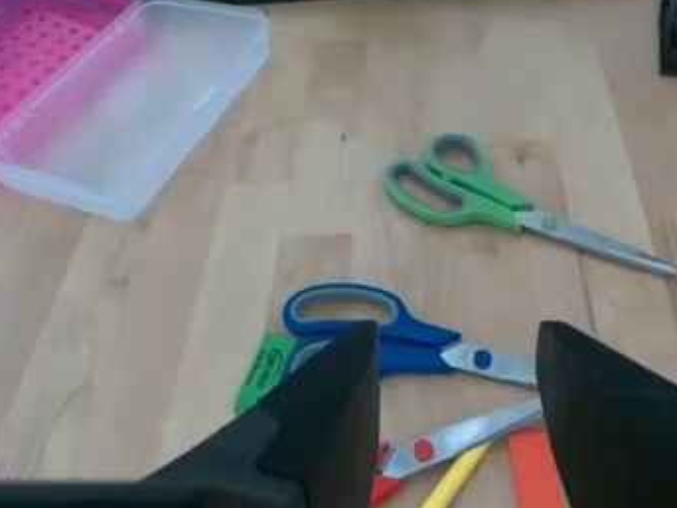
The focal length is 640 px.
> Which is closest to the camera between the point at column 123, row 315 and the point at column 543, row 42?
The point at column 123, row 315.
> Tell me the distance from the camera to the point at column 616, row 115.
44.3 centimetres.
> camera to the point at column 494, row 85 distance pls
48.3 centimetres.
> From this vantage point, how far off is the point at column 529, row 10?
53.5 centimetres.
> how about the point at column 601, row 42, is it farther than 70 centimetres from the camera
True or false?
False.
